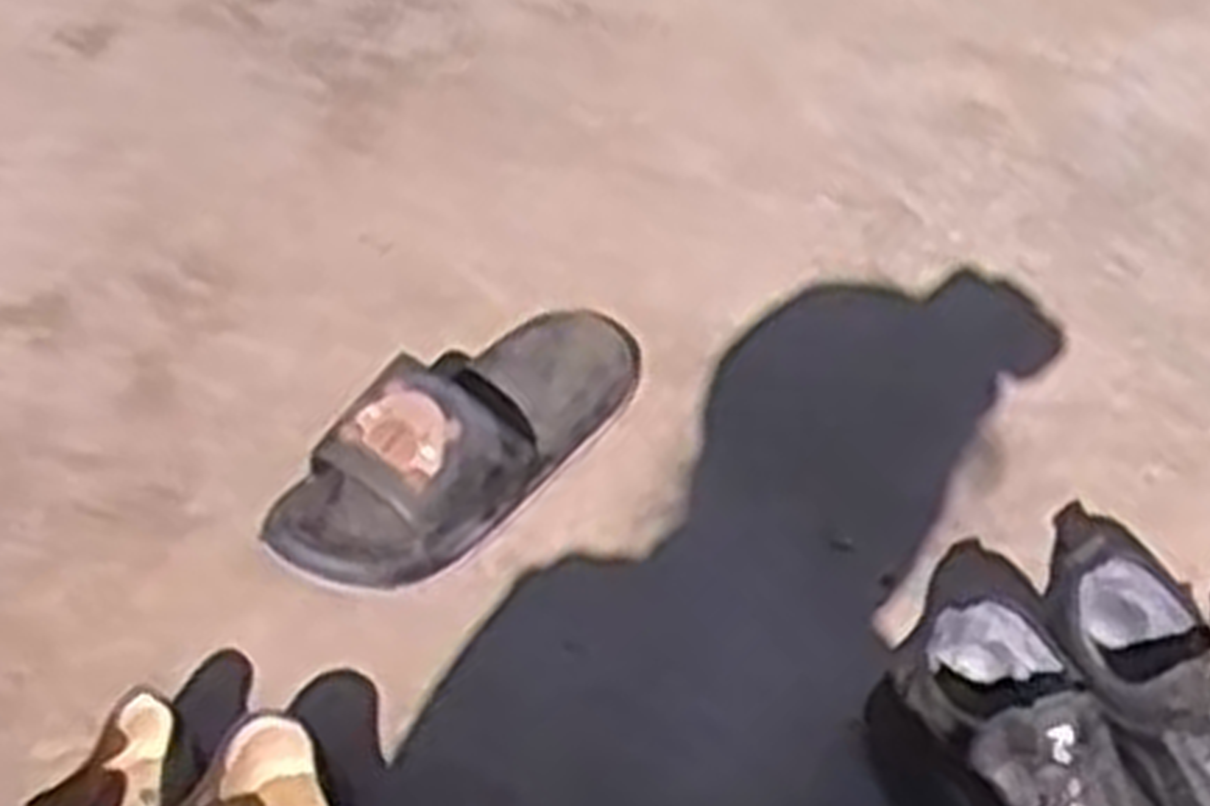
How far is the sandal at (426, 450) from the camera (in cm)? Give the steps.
Opposite edges: (313, 580), (583, 310)
Physical size ≈ 25.6 cm
Apparent size = √((583 − 313)² + (580 − 310)²) = 382 px
Focal length ≈ 1850 px
Depth = focal length × physical size / apparent size = 1850 × 25.6 / 382 = 124.0 cm
